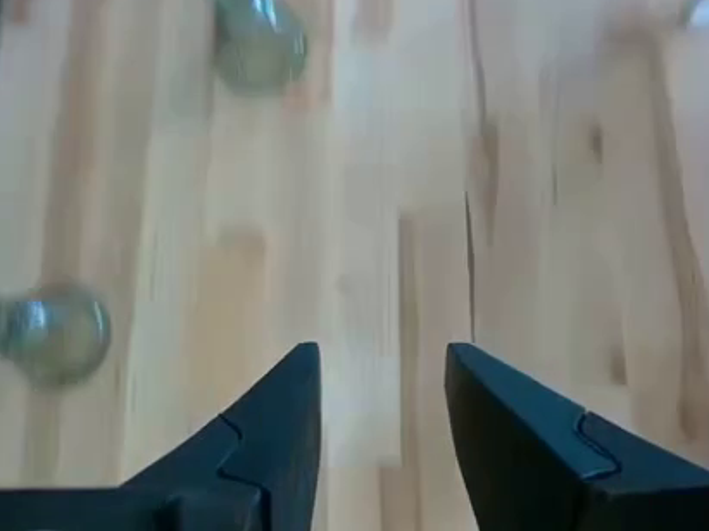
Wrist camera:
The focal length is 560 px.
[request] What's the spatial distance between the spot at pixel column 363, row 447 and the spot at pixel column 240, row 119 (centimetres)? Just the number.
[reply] 24.0
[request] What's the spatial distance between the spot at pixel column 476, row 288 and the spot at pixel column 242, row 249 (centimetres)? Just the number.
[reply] 15.6
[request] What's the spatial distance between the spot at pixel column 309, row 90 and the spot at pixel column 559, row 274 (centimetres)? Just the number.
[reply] 21.2
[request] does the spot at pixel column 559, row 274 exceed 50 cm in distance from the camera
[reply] No.
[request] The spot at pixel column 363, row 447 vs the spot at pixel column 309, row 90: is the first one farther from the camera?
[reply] No.
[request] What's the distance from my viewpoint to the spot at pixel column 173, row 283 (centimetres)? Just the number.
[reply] 37.8
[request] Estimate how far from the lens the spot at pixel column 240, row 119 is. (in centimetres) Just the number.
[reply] 40.2
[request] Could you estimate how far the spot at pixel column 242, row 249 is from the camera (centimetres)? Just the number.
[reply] 37.8
